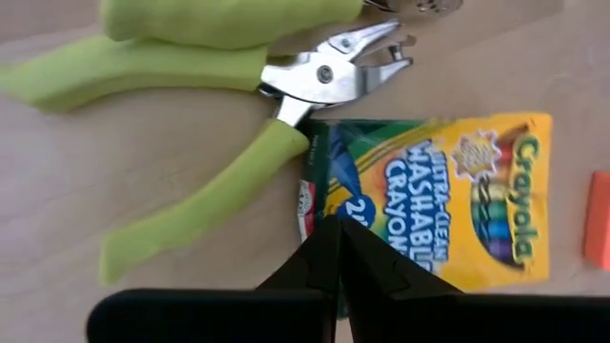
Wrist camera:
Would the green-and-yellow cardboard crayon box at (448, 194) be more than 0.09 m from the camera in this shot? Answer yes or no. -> Yes.
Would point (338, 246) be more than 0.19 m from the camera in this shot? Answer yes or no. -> No.
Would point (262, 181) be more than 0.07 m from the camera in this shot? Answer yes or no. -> Yes.
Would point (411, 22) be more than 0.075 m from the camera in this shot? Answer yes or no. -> Yes.
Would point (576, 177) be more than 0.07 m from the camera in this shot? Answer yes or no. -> Yes.
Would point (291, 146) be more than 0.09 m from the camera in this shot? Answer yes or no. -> Yes.
